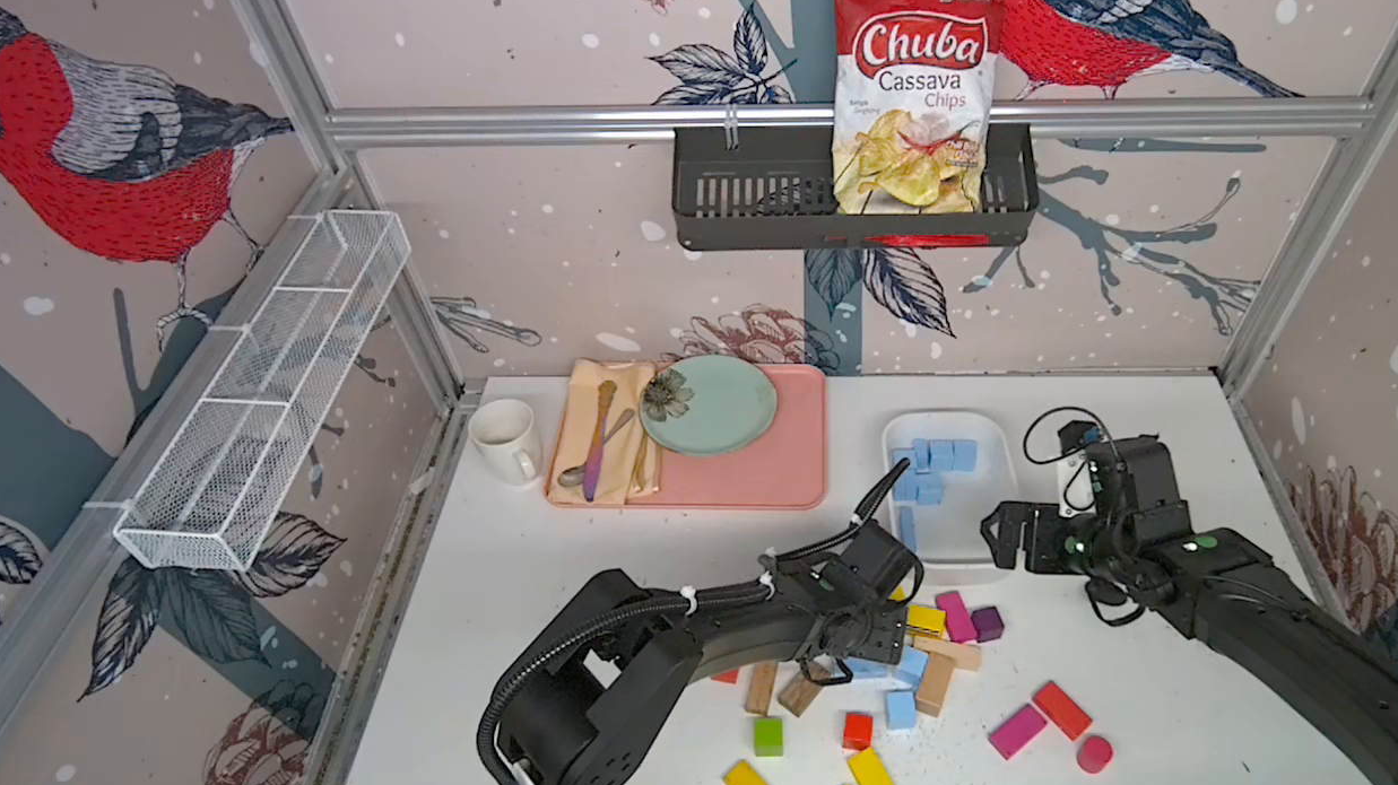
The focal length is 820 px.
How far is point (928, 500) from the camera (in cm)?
107.2
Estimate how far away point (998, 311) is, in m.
1.195
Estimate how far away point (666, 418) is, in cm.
116.4
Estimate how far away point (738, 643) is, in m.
0.588
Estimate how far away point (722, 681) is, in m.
0.931
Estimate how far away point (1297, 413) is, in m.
1.122
